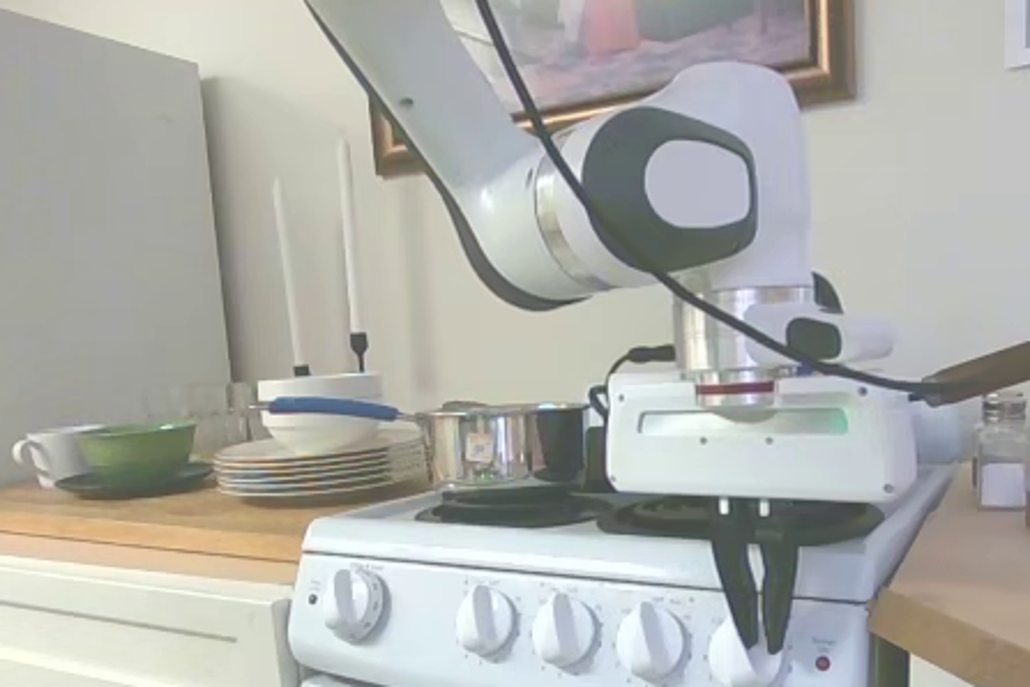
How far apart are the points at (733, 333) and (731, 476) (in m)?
0.091
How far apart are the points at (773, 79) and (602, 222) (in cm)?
15.3
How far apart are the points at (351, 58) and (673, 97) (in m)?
0.177
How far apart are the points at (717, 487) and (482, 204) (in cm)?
22.3
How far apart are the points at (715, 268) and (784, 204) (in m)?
0.055
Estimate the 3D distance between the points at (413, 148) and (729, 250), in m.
0.195
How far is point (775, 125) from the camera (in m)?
0.516
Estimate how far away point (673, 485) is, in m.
0.587
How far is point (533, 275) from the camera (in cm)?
52.9
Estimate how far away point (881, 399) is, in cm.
49.6
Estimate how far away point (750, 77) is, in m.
0.511
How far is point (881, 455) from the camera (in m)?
0.504
